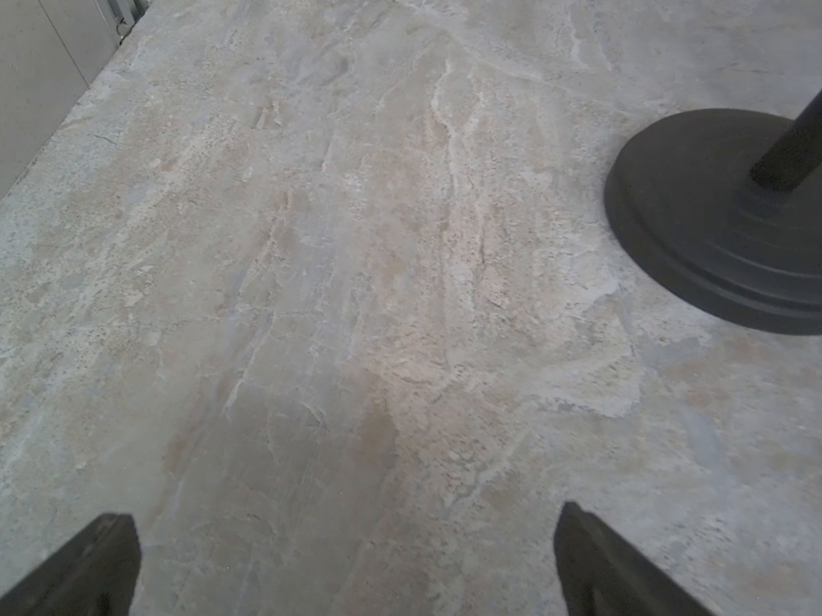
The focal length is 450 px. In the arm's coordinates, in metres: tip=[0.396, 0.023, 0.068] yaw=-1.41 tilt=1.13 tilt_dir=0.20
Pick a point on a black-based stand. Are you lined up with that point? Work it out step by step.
Black-based stand: pixel (763, 220)
Where the gripper would land if lowered vertically: (365, 567)
Gap right in the image ≈ 0.163 m
Gap up in the image ≈ 0.108 m
Image right, in the arm's axes = (cos(yaw), sin(yaw)) = (cos(-1.41), sin(-1.41)) = (0.160, -0.987)
Image up, in the arm's axes = (-sin(yaw), cos(yaw)) = (0.987, 0.160)
Move = gap right × image right + gap up × image up = 0.163 × (0.160, -0.987) + 0.108 × (0.987, 0.160) = (0.133, -0.144) m
New position = tip + move = (0.396, 0.023) + (0.133, -0.144) = (0.529, -0.121) m
Distance to move = √(0.133² + (-0.144)²) = 0.196 m
Lined up (within 0.02 m)? 0.196 ≥ 0.02, so no
